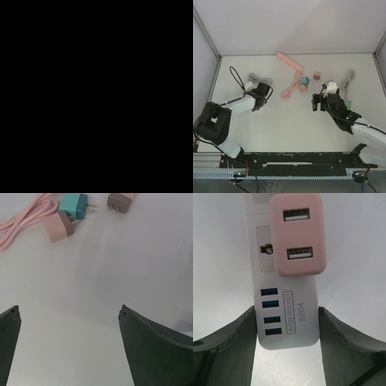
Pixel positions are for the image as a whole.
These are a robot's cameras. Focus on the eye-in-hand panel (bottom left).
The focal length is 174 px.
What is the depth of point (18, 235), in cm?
32.8
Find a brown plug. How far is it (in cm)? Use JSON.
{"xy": [120, 200], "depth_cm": 30.4}
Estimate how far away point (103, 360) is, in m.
0.255
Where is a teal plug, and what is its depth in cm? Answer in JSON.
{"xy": [73, 204], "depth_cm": 30.7}
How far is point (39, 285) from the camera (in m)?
0.296
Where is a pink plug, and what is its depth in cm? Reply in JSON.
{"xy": [58, 227], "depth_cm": 29.5}
